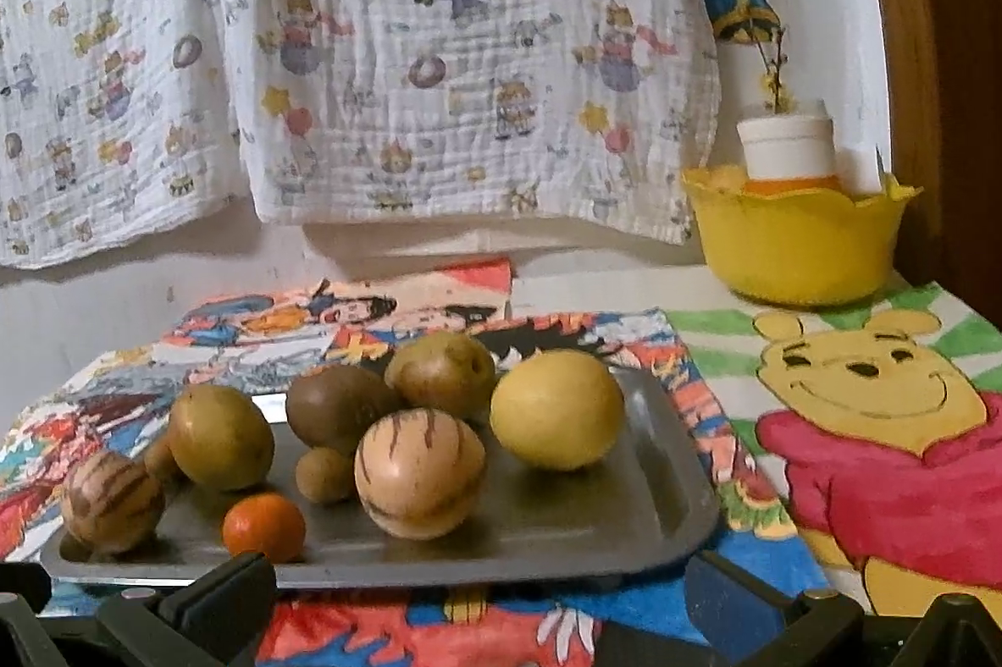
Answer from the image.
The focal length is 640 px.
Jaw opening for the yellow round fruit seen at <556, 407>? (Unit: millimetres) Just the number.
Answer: 60
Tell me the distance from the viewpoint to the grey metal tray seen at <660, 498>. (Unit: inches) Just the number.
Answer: 10.0
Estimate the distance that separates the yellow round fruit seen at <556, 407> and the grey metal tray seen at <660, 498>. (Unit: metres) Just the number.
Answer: 0.059
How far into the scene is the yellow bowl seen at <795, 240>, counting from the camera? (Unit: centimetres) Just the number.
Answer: 41.6
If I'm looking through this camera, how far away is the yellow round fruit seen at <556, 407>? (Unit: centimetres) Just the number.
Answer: 27.0
